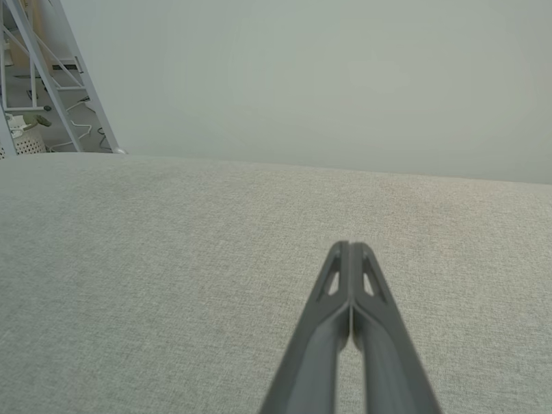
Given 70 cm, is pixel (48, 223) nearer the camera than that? Yes.
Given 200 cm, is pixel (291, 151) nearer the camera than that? Yes.
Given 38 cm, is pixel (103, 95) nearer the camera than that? No.
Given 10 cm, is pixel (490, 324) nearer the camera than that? No.
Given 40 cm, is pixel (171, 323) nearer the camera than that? Yes.
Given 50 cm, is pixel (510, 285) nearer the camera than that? Yes.
